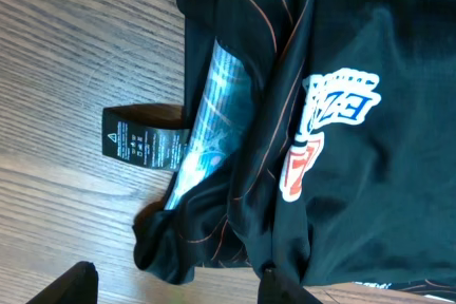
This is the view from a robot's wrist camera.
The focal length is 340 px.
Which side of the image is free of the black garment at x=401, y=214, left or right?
left
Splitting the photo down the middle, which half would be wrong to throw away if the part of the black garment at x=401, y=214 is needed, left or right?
right
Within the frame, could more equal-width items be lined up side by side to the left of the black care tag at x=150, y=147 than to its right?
no
